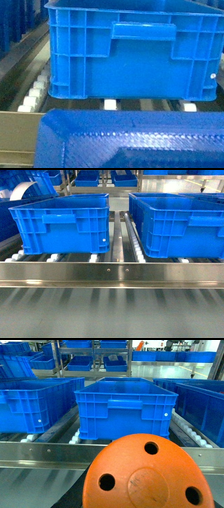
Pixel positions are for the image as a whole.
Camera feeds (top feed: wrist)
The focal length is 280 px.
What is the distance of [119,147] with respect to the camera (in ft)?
0.26

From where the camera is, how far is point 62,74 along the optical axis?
0.47m

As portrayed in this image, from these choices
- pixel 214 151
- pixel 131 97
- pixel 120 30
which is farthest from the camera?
pixel 131 97

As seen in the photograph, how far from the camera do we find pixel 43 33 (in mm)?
895

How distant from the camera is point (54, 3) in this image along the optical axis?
47.8cm

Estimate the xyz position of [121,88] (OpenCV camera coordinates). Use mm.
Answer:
(16, 8, 493)

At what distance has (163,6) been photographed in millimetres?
833

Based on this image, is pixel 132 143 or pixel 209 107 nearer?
pixel 132 143

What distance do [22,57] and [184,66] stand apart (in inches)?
14.93

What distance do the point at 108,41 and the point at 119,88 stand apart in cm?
9.1

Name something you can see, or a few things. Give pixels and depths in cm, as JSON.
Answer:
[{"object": "crate", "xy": [137, 46], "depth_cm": 45.9}]

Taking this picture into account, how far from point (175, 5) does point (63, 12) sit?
0.41 metres

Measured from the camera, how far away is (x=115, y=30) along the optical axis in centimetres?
43.0

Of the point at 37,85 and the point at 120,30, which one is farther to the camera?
the point at 37,85

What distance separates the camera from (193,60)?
18.61 inches

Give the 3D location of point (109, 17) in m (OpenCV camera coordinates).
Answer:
(-0.004, -0.104, 0.432)

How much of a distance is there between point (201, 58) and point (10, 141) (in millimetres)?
340

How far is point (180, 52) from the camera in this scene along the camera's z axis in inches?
18.43
